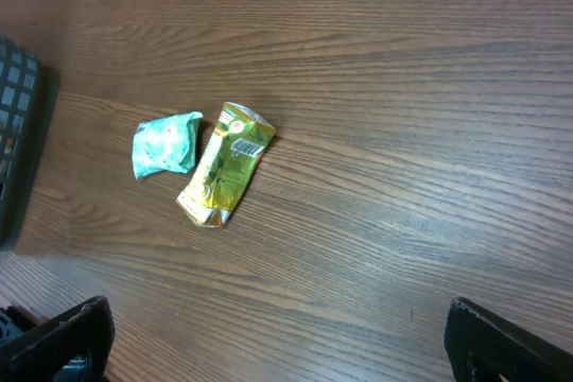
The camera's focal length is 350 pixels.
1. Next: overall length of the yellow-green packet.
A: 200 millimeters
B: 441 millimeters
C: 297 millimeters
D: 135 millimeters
D
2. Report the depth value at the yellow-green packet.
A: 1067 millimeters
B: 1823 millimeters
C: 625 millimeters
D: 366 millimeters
D
